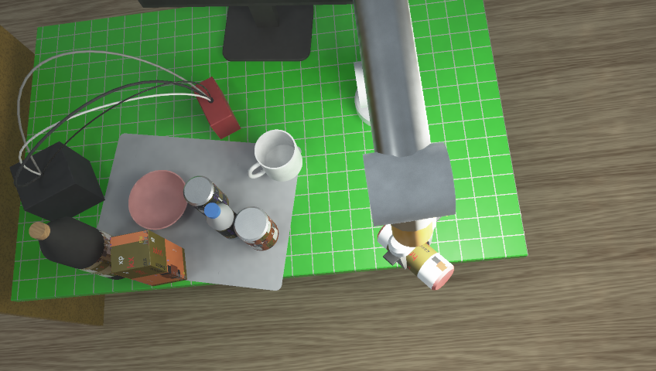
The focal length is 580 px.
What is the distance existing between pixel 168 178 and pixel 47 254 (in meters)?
0.34

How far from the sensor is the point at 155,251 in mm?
1125

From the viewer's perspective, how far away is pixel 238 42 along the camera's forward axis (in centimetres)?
143.0

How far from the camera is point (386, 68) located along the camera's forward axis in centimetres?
75.1

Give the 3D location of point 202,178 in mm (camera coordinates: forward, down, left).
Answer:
(1210, -14, 263)

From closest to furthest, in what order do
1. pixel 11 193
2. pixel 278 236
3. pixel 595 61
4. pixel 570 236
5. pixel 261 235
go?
pixel 261 235 → pixel 278 236 → pixel 11 193 → pixel 570 236 → pixel 595 61

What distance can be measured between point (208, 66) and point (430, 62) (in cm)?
54.2

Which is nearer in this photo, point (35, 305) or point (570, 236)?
point (35, 305)

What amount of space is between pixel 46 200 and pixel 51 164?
0.08m

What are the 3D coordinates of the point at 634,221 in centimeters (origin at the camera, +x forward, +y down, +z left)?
(179.6, 11.2, -95.3)

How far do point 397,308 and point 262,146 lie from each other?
0.79 meters

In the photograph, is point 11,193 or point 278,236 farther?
point 11,193

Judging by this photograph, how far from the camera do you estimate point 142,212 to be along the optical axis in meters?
1.32

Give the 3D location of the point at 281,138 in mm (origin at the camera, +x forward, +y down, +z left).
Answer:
(1304, -106, 104)

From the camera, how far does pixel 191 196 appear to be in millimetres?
1202

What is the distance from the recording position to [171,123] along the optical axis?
4.583 feet

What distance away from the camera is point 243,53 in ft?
4.65

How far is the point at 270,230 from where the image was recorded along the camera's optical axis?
120.0 centimetres

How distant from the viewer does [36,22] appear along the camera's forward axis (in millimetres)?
2302

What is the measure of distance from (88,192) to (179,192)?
0.20 metres

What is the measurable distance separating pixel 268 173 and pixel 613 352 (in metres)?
1.17

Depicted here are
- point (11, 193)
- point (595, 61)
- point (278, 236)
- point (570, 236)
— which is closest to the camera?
point (278, 236)
